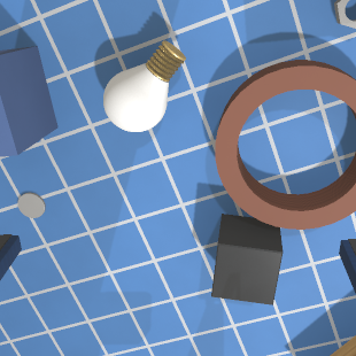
Prompt: Q: distance between the bulb seen at <142, 91> and the spot at <177, 173> (cm)? Say it as you would aloud.
Response: Seven centimetres.

Prompt: What's the camera depth reading for the bulb seen at <142, 91> (cm)? Say it as you would aloud.
Response: Twenty-four centimetres.

Prompt: In terms of distance from the camera, does the spot at <133, 164> exceed the spot at <206, 20>?
Response: Yes.

Prompt: I'd like the distance from the camera to the coin seen at <31, 205>. Use cm. Say it as you would aloud.
Response: Thirty-two centimetres.

Prompt: Which object, the spot at <269, 50> or the spot at <89, 293>, has more distance to the camera?
Response: The spot at <89, 293>.

